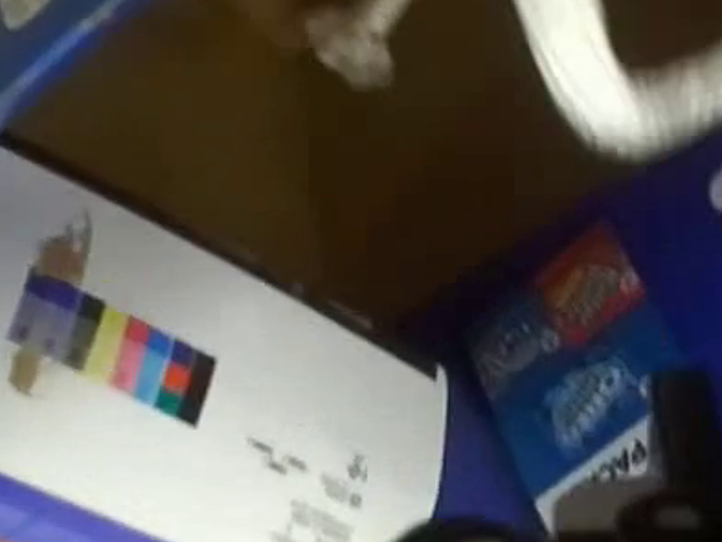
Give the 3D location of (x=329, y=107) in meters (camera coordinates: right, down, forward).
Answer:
(-0.009, -0.052, 0.435)

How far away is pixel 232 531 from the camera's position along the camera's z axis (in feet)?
0.906

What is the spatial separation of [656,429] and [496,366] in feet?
0.571

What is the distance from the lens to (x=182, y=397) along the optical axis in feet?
0.905

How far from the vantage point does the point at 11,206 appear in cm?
26.4

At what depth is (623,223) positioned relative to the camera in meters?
0.322

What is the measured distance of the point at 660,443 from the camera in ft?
0.477

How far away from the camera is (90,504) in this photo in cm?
25.7

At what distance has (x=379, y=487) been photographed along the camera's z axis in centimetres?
29.5

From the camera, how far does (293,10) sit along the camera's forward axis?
17.06 inches

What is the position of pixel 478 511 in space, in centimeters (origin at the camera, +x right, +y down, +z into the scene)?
(2.6, 5.3, 29.6)

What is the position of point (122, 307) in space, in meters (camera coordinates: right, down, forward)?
(-0.045, 0.007, 0.273)

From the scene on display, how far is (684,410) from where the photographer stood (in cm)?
15.0
